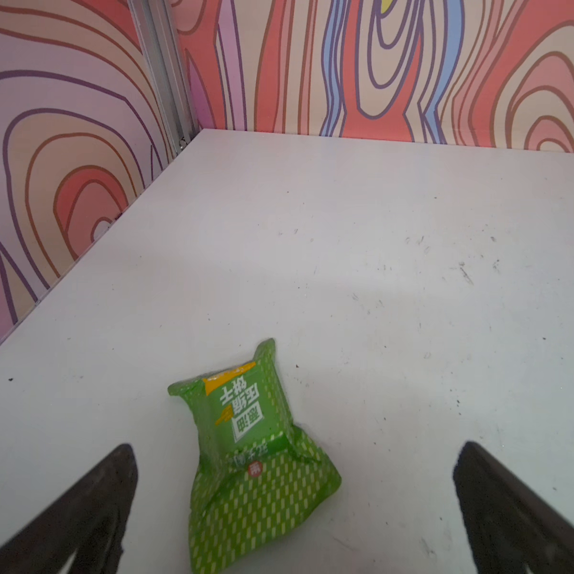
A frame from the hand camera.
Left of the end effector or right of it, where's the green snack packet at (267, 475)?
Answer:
Left.
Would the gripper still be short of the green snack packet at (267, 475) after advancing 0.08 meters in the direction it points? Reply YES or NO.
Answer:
NO.
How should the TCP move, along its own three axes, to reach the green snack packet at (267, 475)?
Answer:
0.011 meters to the left, then 0.052 meters down, then 0.033 meters forward.
